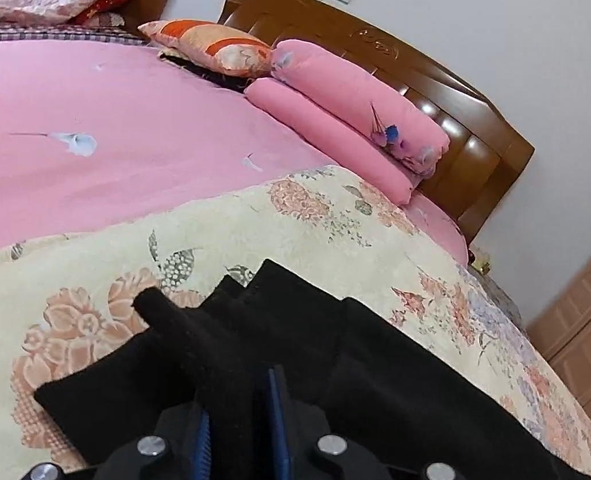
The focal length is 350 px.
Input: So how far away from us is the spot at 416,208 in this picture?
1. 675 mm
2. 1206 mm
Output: 2
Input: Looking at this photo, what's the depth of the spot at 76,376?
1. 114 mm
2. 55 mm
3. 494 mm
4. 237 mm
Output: 1
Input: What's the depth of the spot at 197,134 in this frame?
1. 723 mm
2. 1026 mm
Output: 1
